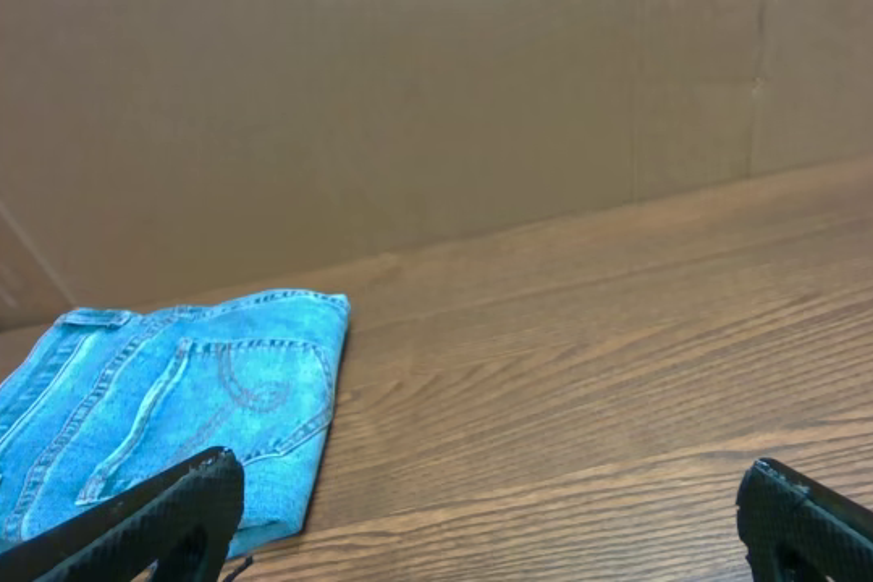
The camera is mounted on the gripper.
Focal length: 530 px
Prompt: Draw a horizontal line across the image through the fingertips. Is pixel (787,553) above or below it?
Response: below

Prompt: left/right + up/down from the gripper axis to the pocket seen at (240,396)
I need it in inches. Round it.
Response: 7 inches left and 6 inches down

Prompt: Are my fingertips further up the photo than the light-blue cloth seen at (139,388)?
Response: no

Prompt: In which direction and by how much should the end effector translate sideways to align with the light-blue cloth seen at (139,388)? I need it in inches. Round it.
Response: 10 inches left

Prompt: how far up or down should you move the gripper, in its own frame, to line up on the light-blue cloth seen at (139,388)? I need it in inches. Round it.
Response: 6 inches down

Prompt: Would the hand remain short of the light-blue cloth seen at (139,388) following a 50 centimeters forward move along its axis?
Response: no

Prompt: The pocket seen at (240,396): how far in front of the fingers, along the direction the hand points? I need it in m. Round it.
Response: 0.22 meters

